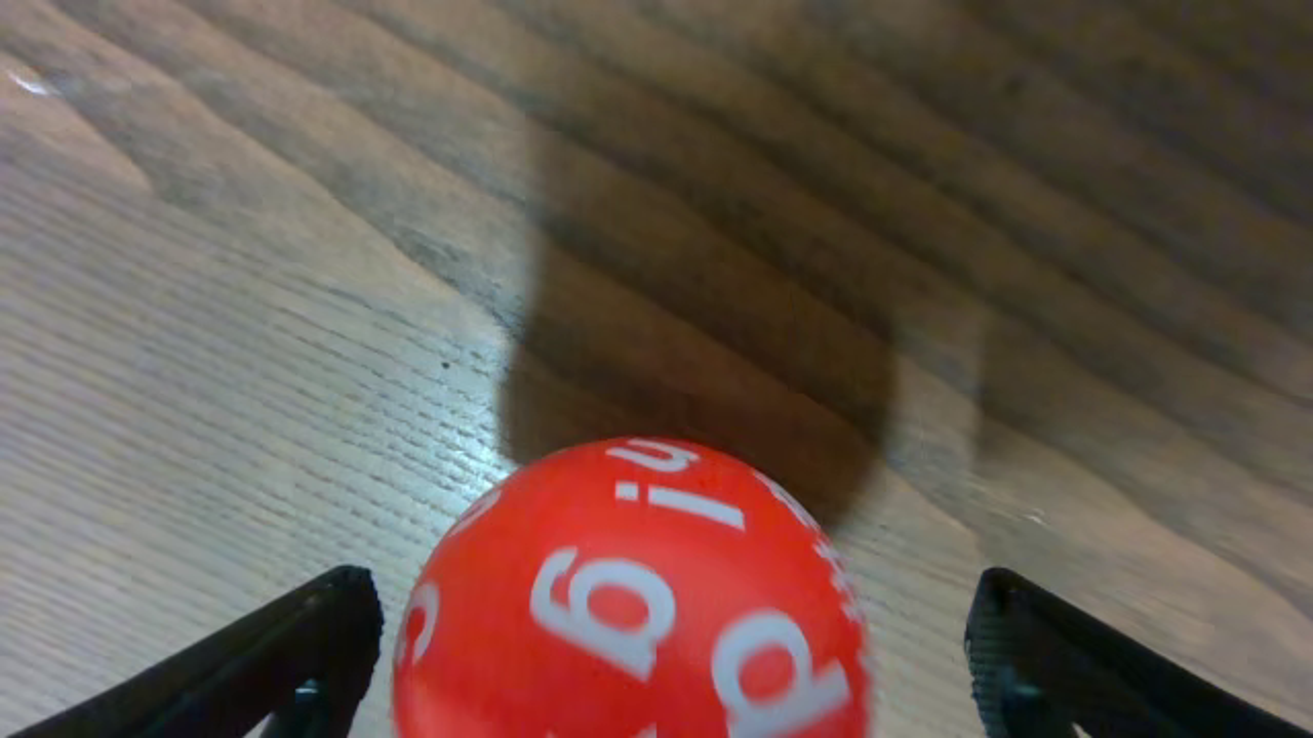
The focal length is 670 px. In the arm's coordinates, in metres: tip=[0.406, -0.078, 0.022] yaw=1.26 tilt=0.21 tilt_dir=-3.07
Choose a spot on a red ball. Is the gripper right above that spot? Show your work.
Red ball: pixel (637, 603)
Going straight down, the gripper lands at: (669, 509)
Gap right in the image ≈ 0.000 m
Gap up in the image ≈ 0.016 m (as if seen from straight overhead; perspective puts the point's pixel below the landing spot)
Image right, in the arm's axes = (cos(yaw), sin(yaw)) = (cos(1.26), sin(1.26)) = (0.306, 0.952)
Image up, in the arm's axes = (-sin(yaw), cos(yaw)) = (-0.952, 0.306)
Move = gap right × image right + gap up × image up = 0.000 × (0.306, 0.952) + 0.016 × (-0.952, 0.306) = (-0.015, 0.005) m
Target = tip + move = (0.406, -0.078) + (-0.015, 0.005) = (0.391, -0.073) m
Distance to move = √((-0.015)² + 0.005²) = 0.016 m
Lined up (within 0.02 m)? 0.016 < 0.02, so yes
